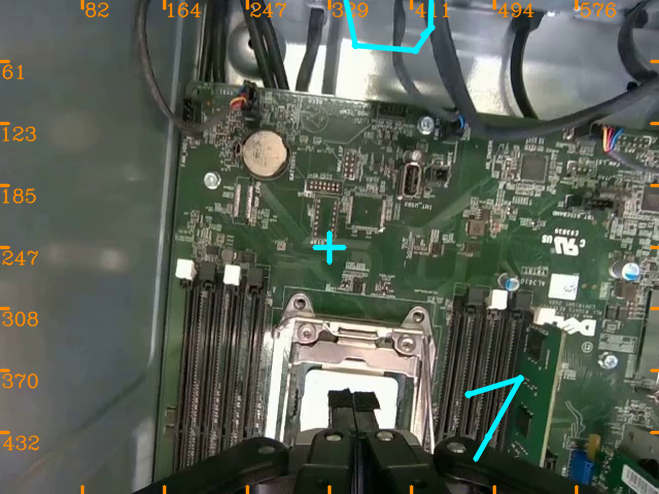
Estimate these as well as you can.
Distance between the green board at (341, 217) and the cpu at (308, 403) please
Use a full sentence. The estimated distance from the cpu at (308, 403) to the green board at (341, 217) is 8.8 centimeters.
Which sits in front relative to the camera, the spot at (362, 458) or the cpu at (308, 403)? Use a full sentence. For the spot at (362, 458) versus the cpu at (308, 403), closer to the camera is the spot at (362, 458).
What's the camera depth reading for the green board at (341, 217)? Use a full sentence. Looking through the camera, the green board at (341, 217) is about 19.2 centimeters away.
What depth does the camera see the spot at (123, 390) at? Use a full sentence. Looking through the camera, the spot at (123, 390) is about 16.7 centimeters away.
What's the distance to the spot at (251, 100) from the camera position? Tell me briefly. The spot at (251, 100) sits 17.3 centimeters from the camera.
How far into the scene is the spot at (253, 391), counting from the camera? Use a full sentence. The spot at (253, 391) has a depth from the camera of 19.7 centimeters.
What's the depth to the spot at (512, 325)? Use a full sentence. From the lens, the spot at (512, 325) is about 18.9 centimeters away.
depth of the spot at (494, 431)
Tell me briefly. The spot at (494, 431) sits 19.6 centimeters from the camera.
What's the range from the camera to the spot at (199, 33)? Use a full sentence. In camera coordinates, the spot at (199, 33) has a depth of 19.8 centimeters.
